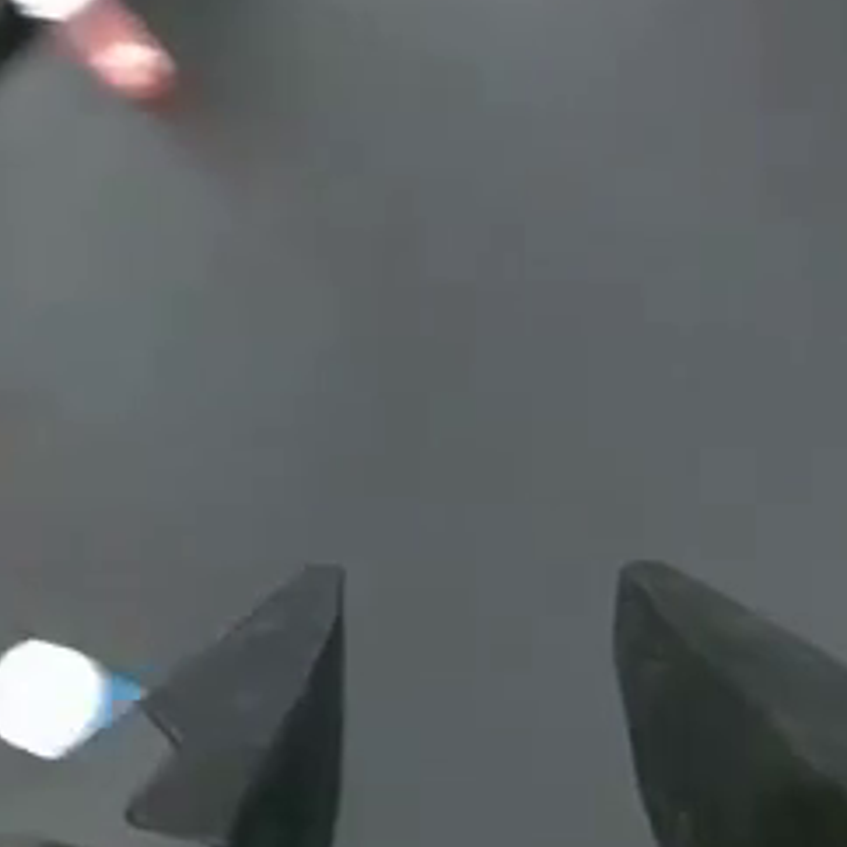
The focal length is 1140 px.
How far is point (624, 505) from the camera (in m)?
0.313
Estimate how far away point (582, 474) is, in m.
0.323
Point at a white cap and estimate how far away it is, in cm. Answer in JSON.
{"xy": [50, 705], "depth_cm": 29.2}
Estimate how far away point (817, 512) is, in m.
0.287
